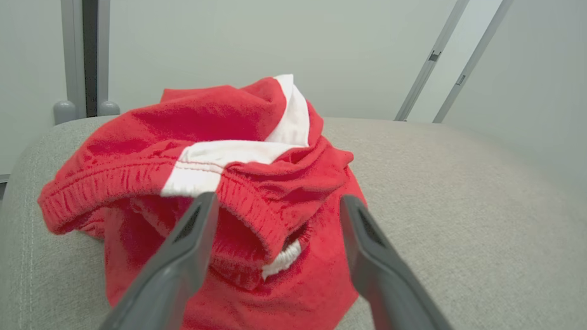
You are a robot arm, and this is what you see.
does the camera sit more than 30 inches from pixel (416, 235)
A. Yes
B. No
B.
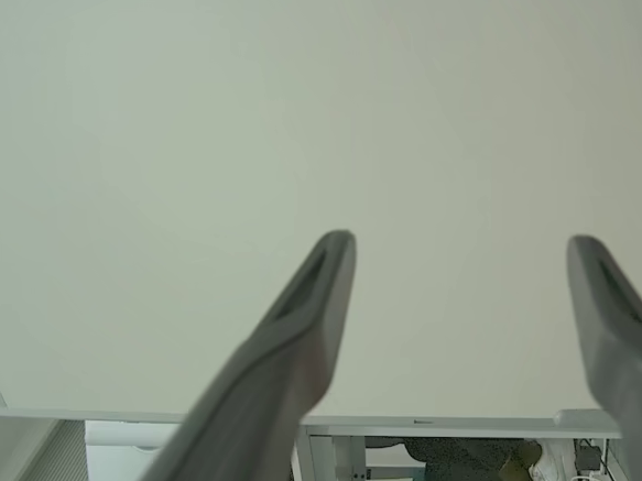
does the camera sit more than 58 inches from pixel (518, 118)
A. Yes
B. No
B.
